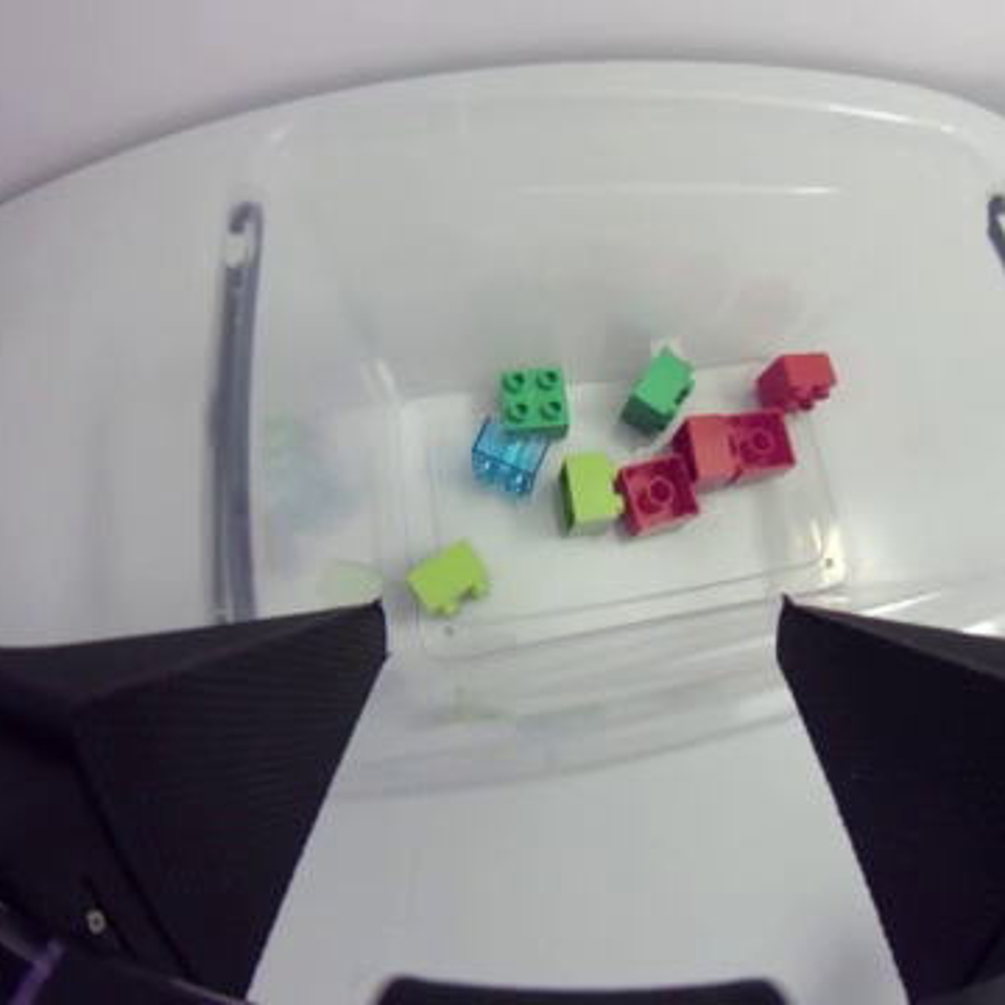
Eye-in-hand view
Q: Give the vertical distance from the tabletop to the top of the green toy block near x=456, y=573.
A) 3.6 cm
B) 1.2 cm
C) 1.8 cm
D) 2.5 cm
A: A) 3.6 cm
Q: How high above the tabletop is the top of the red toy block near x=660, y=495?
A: 2.4 cm
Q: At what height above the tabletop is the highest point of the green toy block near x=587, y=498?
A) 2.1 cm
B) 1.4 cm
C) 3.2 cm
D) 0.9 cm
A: C) 3.2 cm
